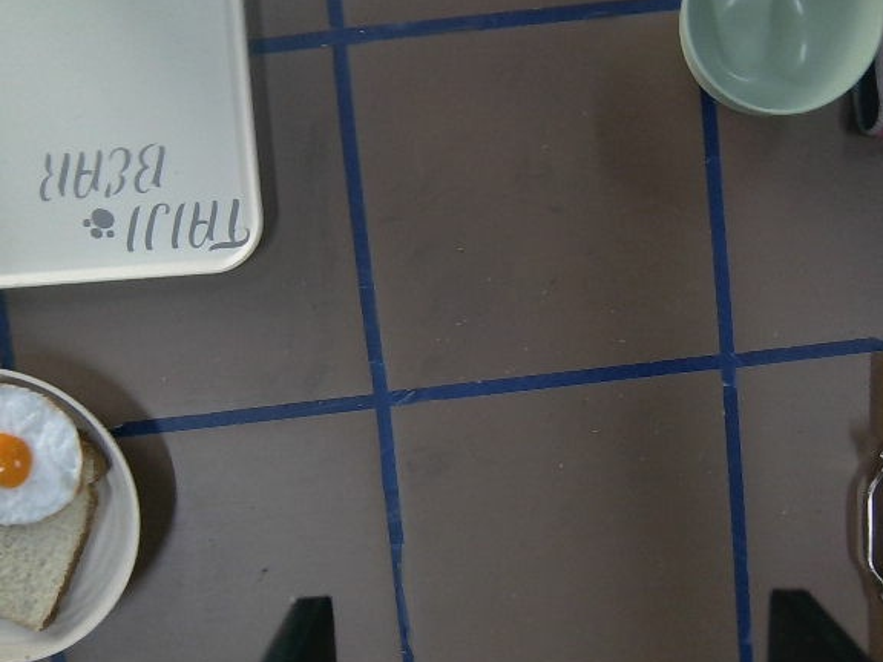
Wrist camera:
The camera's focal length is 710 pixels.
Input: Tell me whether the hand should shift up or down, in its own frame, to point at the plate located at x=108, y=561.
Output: down
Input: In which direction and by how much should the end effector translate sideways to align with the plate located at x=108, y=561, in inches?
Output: 10.9 to the left
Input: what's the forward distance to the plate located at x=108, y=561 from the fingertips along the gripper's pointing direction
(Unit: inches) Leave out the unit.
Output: 12.3
